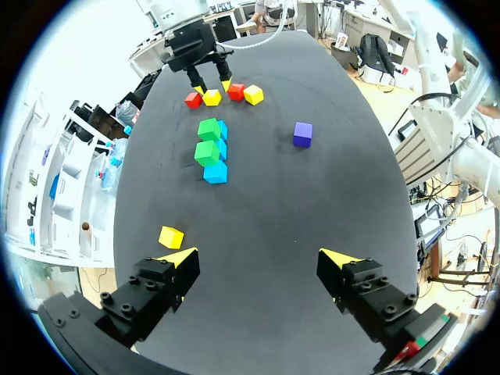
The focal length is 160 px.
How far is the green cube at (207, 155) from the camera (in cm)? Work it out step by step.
Actual size ≈ 3.8 cm
Endpoints: (207, 141), (207, 166)
Apparent size = 166 - 141 = 25 px
Distance from the camera = focal length · actual size / apparent size = 160 · 3.8 / 25 = 24.3 cm
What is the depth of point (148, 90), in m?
1.68
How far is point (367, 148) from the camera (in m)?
0.25
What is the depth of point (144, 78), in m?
1.77
